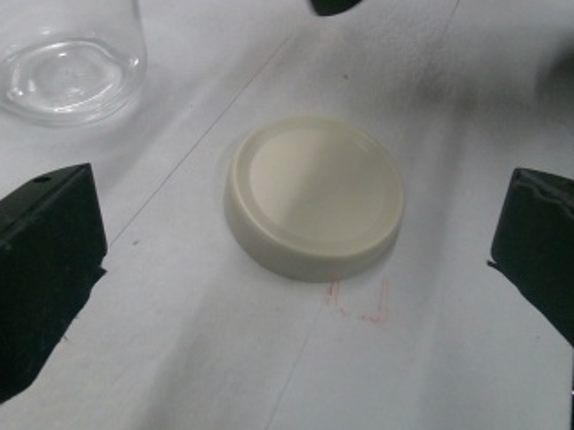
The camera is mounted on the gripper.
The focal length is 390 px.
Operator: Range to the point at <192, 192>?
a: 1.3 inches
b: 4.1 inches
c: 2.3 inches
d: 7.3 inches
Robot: d
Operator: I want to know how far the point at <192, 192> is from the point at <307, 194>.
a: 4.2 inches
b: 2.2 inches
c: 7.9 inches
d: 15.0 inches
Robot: b
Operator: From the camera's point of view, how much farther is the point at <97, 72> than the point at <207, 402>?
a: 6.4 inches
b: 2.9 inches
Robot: b
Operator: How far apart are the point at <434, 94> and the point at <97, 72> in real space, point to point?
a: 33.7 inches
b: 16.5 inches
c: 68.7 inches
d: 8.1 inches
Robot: d
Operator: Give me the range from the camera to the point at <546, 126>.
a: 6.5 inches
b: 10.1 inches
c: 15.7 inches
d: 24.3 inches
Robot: b
